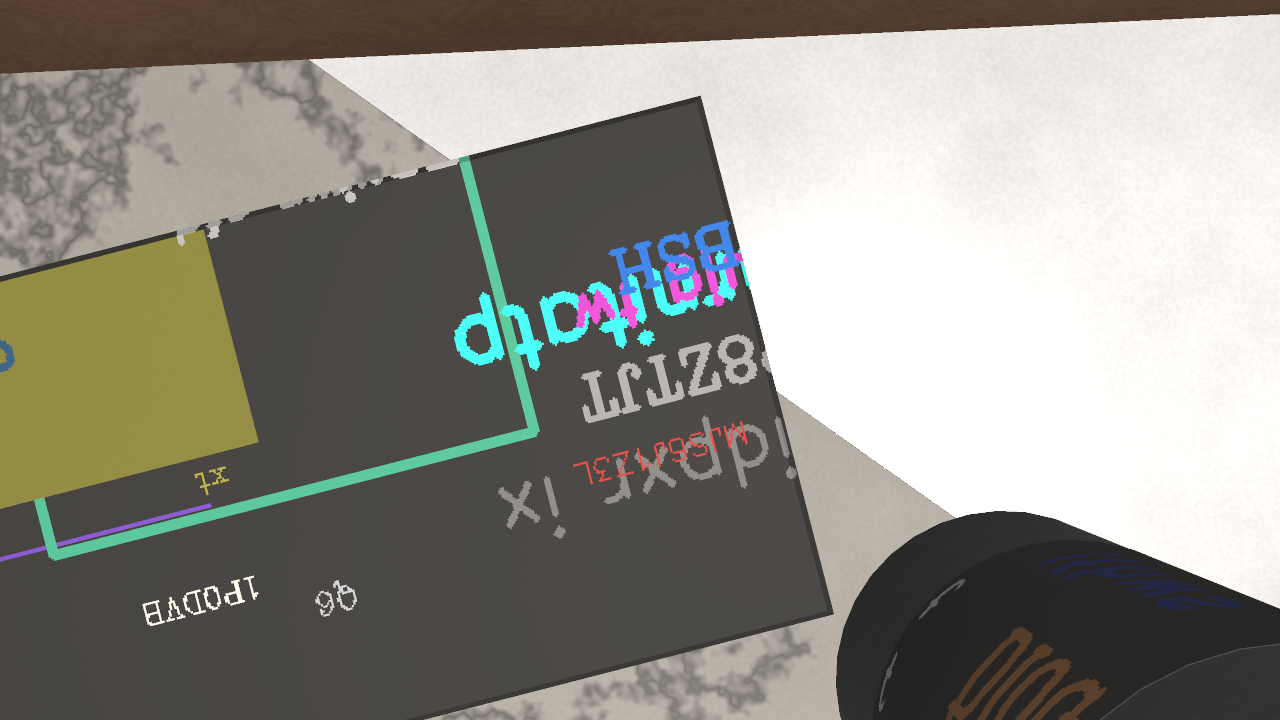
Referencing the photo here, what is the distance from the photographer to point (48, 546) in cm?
18.0

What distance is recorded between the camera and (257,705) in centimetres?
18.0

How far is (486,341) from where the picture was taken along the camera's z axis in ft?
0.589

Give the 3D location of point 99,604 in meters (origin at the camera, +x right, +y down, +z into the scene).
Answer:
(-0.068, 0.031, 0.180)

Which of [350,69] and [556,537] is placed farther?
[350,69]

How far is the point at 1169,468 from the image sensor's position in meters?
0.254

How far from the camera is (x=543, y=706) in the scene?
25.7 centimetres

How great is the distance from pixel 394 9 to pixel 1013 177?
0.112 m

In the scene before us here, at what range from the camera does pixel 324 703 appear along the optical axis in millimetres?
180

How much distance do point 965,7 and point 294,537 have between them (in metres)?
0.140

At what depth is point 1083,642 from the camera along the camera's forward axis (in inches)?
6.26

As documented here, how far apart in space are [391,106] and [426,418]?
0.092m

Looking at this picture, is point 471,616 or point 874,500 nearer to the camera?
point 471,616

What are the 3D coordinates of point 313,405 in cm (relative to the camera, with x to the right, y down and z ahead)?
(-4.1, 0.6, 18.0)

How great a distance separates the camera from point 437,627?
0.590 ft

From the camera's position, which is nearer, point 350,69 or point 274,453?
point 274,453

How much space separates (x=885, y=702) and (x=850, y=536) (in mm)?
53

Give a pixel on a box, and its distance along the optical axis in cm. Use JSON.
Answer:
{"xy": [398, 444], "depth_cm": 18.0}
